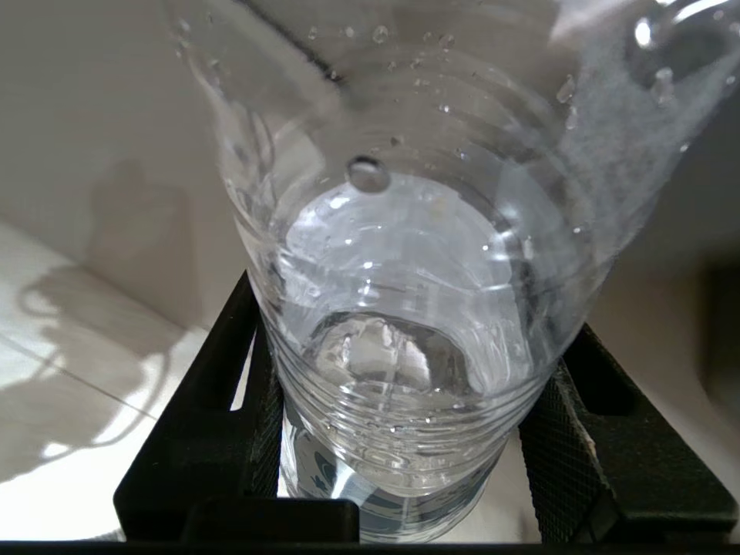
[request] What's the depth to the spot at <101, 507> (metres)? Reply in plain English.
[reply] Looks like 0.644 m.
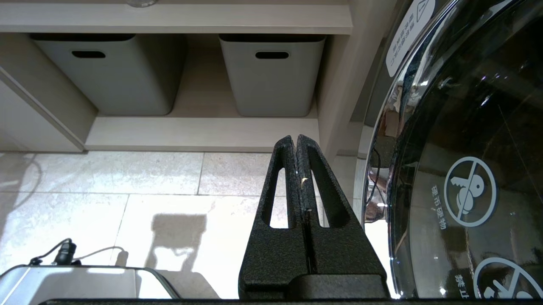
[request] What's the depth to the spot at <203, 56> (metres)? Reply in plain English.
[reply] Looks like 1.031 m.
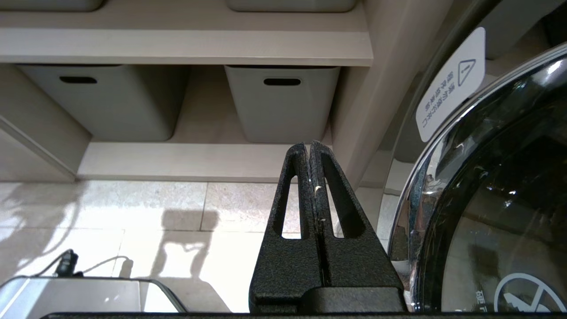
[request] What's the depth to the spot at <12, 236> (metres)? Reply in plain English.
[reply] Looks like 0.752 m.
